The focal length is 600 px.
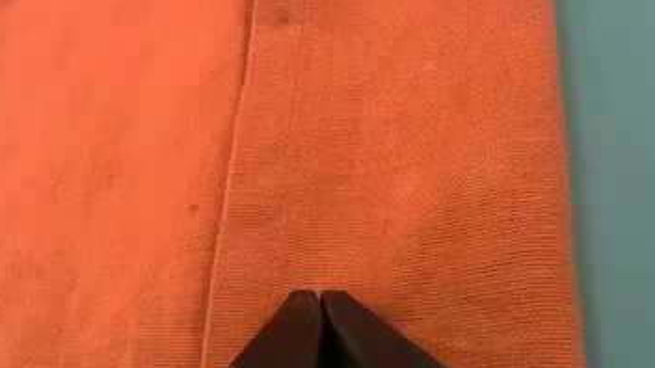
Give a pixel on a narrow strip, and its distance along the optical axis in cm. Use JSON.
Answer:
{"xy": [410, 157], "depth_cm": 12.4}

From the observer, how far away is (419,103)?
0.425ft

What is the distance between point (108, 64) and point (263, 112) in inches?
2.16

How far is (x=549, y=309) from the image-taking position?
10.5 cm

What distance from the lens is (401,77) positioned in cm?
13.4

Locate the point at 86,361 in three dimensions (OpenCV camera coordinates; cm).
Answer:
(-5.3, 3.9, 12.5)

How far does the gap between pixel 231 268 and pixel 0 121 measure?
0.303 feet

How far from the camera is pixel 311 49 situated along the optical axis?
14.2 cm

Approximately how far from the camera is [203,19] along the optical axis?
0.523 feet

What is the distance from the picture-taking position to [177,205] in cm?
13.6

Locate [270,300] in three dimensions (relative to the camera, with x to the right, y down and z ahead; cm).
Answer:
(-1.2, 2.3, 11.8)

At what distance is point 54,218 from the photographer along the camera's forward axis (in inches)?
5.75

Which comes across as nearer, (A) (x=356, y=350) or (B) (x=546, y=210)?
(A) (x=356, y=350)

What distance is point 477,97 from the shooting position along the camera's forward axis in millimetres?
126

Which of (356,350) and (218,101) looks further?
(218,101)

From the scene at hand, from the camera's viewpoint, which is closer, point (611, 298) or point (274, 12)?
point (611, 298)

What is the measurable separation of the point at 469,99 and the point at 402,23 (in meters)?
0.026

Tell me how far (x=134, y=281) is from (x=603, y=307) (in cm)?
9.3
